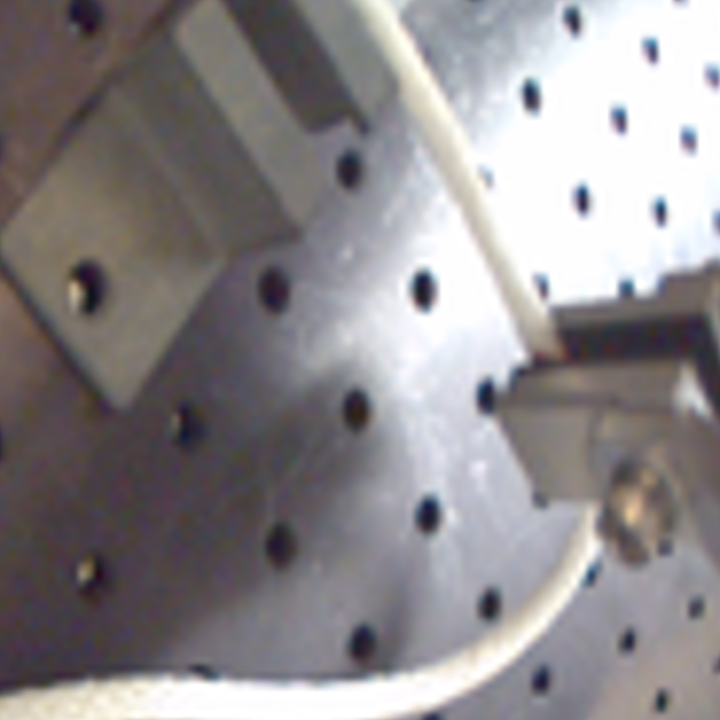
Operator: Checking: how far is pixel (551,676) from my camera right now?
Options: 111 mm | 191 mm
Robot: 191 mm
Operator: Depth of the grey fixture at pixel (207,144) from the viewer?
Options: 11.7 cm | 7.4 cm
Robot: 11.7 cm
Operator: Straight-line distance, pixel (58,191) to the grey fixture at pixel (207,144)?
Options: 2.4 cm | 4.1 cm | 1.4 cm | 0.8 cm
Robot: 2.4 cm
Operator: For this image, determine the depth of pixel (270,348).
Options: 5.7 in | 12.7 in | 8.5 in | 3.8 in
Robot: 5.7 in
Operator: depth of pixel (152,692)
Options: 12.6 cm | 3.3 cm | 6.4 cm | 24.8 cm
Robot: 12.6 cm
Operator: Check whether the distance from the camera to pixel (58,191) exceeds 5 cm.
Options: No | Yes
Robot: Yes
